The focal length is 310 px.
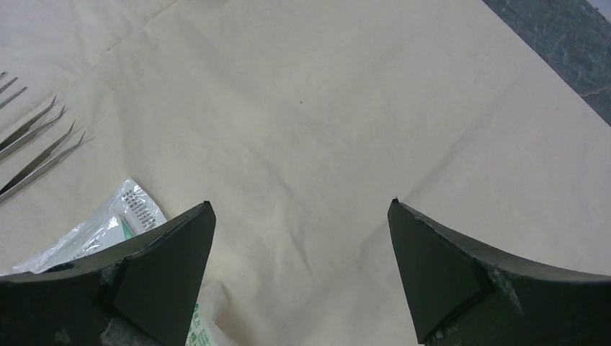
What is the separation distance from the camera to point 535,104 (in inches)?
13.04

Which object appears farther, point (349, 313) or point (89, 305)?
point (349, 313)

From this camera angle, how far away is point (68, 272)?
67 millimetres

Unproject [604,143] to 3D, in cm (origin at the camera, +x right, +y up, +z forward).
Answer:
(32.3, 3.3, 33.3)

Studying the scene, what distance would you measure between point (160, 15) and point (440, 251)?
32.7 cm

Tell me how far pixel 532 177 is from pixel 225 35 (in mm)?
342

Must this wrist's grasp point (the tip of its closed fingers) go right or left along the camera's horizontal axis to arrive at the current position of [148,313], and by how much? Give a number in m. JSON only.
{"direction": "left", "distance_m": 0.042}

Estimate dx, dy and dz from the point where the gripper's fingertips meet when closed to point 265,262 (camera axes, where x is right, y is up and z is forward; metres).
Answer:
(-0.032, -0.061, 0.125)

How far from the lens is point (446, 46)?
330 mm

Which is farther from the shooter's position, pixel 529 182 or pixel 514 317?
pixel 529 182

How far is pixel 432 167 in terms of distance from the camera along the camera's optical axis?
0.306 meters

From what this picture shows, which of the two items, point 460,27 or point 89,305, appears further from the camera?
point 460,27

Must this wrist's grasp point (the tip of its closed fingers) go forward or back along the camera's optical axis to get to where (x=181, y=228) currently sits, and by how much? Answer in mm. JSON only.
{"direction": "back", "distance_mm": 40}

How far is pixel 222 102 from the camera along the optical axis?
29.3 centimetres

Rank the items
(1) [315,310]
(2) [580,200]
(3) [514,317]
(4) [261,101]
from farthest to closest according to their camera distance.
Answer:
(2) [580,200] > (4) [261,101] > (1) [315,310] > (3) [514,317]

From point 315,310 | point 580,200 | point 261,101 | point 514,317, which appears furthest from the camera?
point 580,200

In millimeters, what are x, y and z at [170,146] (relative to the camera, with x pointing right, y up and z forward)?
(-121, 25, 281)

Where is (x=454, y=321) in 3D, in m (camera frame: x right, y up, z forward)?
(0.042, -0.041, 0.086)

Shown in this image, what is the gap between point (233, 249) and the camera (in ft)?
0.896

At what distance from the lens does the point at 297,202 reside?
28.6 centimetres

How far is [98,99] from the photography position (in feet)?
0.920

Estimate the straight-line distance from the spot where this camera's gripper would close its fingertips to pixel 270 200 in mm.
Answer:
137

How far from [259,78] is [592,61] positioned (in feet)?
1.237

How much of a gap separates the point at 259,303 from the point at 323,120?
0.177 m

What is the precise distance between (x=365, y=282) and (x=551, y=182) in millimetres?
222

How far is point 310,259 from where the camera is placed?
0.279 meters

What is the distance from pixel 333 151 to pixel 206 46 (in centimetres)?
15.9
